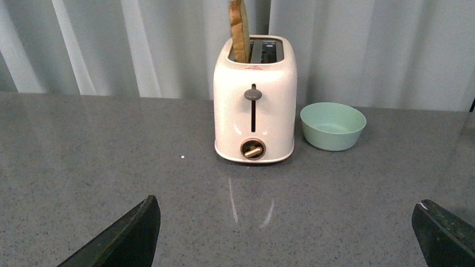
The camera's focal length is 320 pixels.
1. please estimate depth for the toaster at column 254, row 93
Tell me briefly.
About 43 cm.
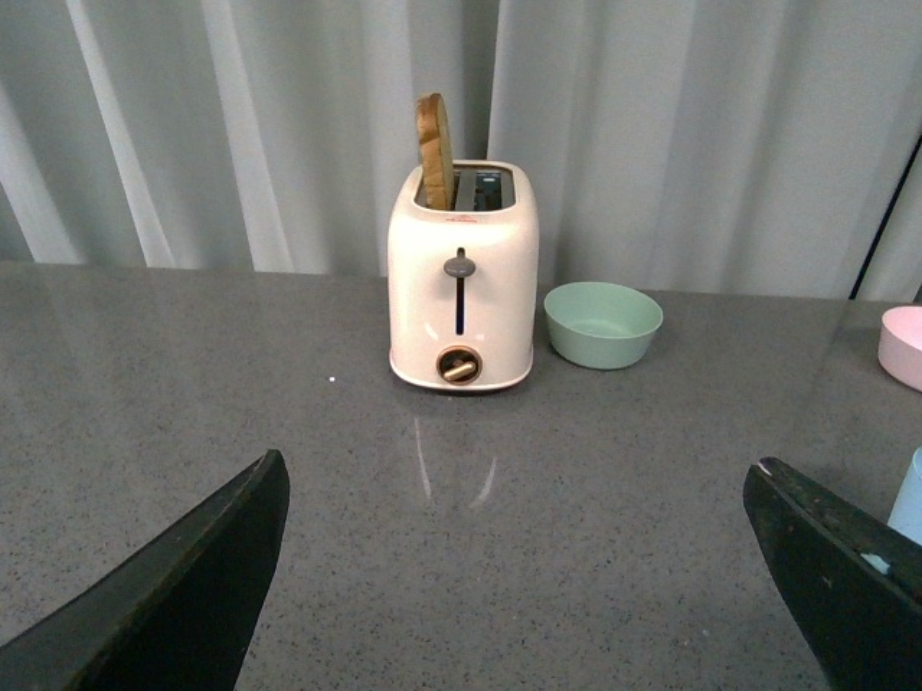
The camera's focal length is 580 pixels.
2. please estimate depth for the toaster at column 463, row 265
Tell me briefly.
About 44 cm.
